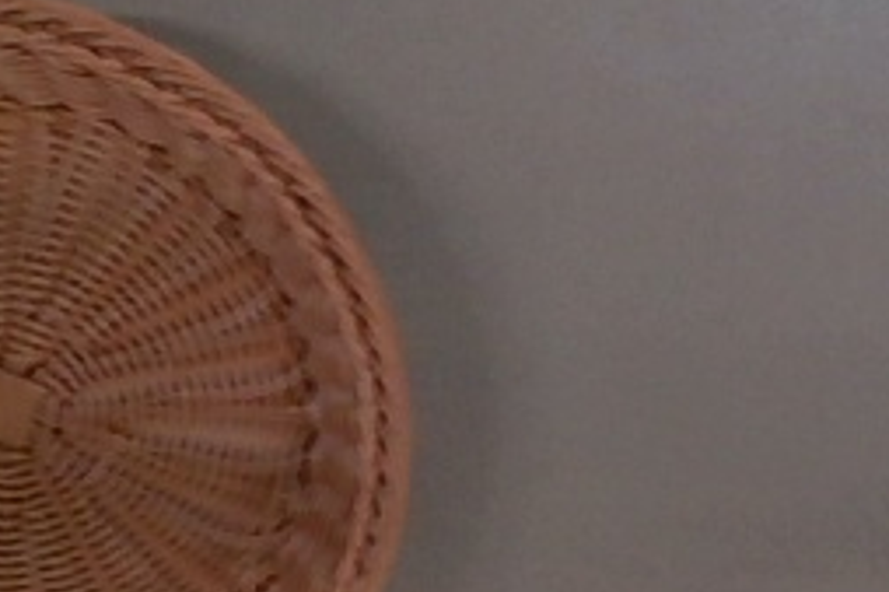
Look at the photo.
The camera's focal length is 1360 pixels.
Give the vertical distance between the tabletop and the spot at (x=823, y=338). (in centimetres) 0.0
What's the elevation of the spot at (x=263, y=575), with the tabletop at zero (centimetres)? 1.8
